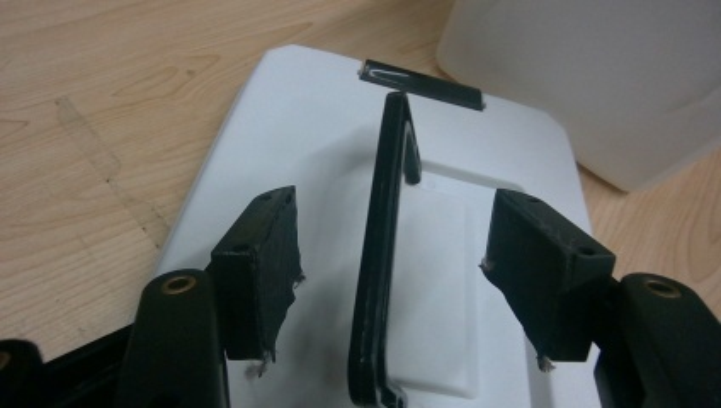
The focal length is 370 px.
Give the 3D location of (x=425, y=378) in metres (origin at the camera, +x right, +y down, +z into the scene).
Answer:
(0.022, 0.059, 0.124)

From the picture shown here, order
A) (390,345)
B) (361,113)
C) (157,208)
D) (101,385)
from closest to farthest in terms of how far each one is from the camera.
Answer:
(101,385), (390,345), (157,208), (361,113)

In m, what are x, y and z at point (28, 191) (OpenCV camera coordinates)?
(-0.140, -0.006, 0.154)

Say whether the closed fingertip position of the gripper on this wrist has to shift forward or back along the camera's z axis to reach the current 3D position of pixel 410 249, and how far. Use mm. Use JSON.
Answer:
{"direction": "forward", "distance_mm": 35}

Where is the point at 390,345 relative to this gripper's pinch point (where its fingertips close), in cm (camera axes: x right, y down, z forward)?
(0.1, 4.1, 1.4)

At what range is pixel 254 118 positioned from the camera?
0.551ft

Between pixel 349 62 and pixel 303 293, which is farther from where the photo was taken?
pixel 349 62

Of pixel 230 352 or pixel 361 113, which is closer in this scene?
pixel 230 352

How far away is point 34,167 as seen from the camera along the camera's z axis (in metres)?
0.160

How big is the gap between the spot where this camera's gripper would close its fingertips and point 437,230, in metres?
0.048

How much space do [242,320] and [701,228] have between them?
0.280 meters

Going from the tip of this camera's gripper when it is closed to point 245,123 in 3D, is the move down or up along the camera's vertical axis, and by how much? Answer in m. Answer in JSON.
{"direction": "up", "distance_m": 0.044}

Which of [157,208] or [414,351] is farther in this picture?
[157,208]

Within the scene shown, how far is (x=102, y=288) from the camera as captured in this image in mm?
140

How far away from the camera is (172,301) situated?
64 millimetres

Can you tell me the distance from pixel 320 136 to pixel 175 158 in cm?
7.1

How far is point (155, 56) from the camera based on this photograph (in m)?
0.209

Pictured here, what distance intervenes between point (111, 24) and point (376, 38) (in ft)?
0.540

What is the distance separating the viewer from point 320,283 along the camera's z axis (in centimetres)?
13.2

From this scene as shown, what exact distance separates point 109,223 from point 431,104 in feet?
0.528

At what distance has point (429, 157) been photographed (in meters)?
0.175

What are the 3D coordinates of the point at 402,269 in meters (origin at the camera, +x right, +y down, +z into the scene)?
(0.016, 0.025, 0.143)

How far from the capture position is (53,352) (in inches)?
5.00

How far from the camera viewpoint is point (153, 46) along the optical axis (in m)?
0.212

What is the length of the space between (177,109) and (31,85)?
69mm

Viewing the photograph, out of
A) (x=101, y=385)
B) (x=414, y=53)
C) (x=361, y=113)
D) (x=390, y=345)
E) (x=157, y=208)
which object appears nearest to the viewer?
(x=101, y=385)
